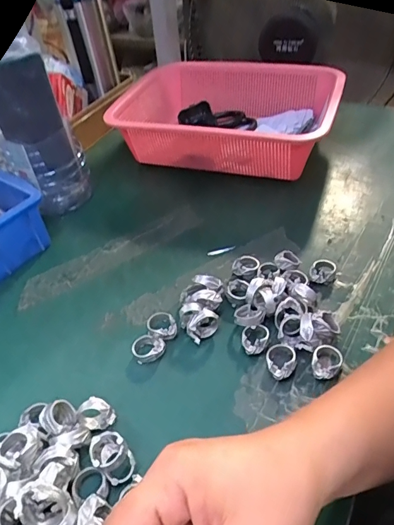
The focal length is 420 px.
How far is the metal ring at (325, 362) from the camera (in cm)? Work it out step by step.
Edges: (327, 344), (327, 380)
True span ~ 3.0 cm
Span in pixels = 380 - 344 = 36 px
Depth = focal length * true span / span in pixels = 420 * 3.0 / 36 = 35.0 cm
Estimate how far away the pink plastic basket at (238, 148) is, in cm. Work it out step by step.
Edges: (112, 103), (331, 127)
True span ~ 31.9 cm
Span in pixels = sqrt((331 - 112)**2 + (127 - 103)**2) = 220 px
Depth = focal length * true span / span in pixels = 420 * 31.9 / 220 = 60.9 cm
